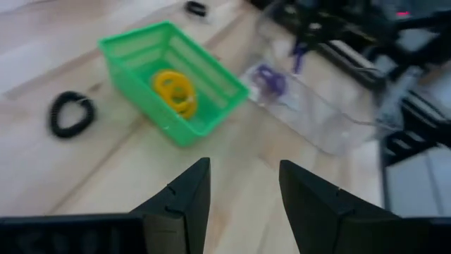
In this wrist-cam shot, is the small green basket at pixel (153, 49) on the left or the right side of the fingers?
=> left
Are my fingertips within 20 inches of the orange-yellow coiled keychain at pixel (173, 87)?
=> yes
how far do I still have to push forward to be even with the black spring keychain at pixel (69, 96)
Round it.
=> about 15 centimeters
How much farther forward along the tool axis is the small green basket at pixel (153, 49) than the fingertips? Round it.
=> about 25 centimeters
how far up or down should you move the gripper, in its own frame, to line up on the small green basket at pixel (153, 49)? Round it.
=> 5 centimeters up
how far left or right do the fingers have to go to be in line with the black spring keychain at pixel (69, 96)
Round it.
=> 19 centimeters to the left
